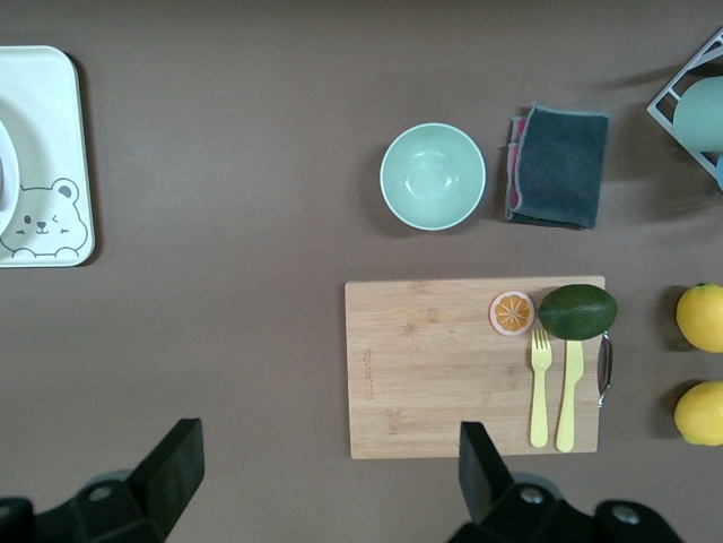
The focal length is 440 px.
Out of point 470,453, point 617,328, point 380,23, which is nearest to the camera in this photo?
point 470,453

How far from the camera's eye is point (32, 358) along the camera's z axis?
0.585 meters

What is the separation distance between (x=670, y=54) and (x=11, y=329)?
91.5 cm

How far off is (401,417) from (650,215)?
41.2cm

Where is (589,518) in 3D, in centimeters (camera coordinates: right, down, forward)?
(5.3, 5.8, 10.3)

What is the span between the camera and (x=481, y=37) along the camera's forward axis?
1.740ft

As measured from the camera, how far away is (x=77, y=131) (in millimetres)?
544

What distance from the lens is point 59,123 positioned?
543mm

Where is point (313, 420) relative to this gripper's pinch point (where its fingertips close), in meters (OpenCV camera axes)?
(-0.058, 0.139, 0.427)

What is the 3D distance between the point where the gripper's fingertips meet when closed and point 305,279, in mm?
413

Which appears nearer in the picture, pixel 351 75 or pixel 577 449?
pixel 351 75

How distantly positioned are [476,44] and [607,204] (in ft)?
0.847

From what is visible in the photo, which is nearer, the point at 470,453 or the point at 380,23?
the point at 470,453

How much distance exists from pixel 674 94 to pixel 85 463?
0.907 meters

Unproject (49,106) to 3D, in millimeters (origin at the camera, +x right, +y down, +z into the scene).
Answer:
(-394, -208, 540)

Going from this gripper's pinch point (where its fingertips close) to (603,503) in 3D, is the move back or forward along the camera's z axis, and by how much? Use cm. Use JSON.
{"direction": "back", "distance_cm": 6.2}

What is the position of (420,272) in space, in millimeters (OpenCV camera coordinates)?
(73, -2, 565)

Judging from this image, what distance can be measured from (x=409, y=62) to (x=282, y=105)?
0.165 m

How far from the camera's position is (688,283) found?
1.845 feet

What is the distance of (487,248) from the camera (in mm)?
560

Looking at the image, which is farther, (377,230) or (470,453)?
(377,230)

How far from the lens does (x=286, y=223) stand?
1.839 feet

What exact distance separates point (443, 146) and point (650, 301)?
13.37 inches

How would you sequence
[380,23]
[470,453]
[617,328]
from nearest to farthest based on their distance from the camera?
[470,453] → [380,23] → [617,328]

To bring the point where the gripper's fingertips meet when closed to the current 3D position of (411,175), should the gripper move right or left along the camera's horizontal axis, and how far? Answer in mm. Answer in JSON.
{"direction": "right", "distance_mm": 69}

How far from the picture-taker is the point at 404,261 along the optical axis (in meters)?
0.564

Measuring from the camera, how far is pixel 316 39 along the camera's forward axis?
53.3 centimetres
